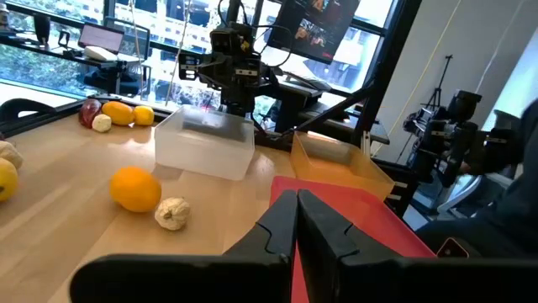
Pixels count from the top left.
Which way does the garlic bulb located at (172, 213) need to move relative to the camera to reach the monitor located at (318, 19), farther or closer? Farther
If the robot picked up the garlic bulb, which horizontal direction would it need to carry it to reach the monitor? Right
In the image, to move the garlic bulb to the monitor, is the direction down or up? Up
